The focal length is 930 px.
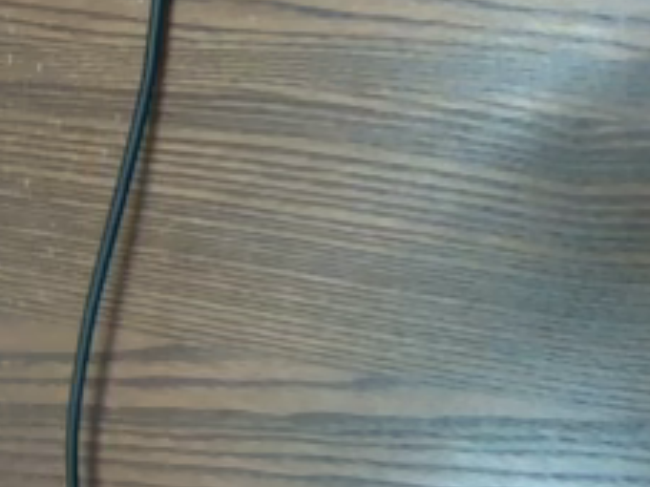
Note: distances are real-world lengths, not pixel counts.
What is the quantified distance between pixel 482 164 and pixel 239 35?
8.9 centimetres

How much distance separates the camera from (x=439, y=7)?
27.5cm

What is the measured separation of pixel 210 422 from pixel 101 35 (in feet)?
0.465

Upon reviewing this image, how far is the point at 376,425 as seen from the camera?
0.316 meters

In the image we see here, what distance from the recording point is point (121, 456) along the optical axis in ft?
1.176

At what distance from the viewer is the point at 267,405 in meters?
0.329

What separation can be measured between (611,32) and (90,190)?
186 mm

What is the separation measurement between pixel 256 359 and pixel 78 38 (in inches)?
5.00

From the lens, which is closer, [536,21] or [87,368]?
[536,21]

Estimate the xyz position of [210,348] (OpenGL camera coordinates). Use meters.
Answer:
(-0.040, -0.037, -0.332)

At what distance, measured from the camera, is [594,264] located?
277 millimetres

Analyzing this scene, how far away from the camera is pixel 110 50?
1.044 ft

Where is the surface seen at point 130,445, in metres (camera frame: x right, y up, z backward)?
(-0.074, -0.077, -0.356)

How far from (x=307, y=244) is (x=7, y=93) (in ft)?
0.412

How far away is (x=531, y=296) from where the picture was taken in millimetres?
286

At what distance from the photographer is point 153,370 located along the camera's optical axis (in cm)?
34.4

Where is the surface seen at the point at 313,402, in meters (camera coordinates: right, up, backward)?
(-0.004, -0.055, -0.322)

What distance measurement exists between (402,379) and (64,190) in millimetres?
139

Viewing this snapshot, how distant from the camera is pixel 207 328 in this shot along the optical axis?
0.331 m
